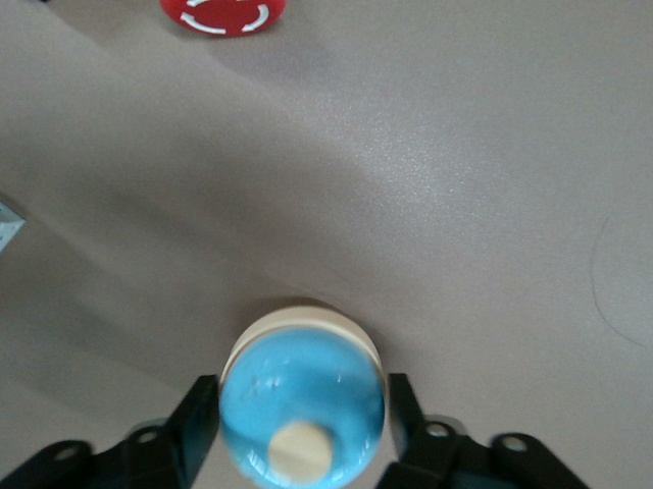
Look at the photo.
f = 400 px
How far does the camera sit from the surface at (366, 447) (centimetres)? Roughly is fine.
13
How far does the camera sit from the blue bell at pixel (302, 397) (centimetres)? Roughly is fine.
12
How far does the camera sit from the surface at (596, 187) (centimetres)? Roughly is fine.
16
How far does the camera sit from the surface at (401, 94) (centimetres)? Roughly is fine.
15
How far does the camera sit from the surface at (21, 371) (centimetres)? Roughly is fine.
16
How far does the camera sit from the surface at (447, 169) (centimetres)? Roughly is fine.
16
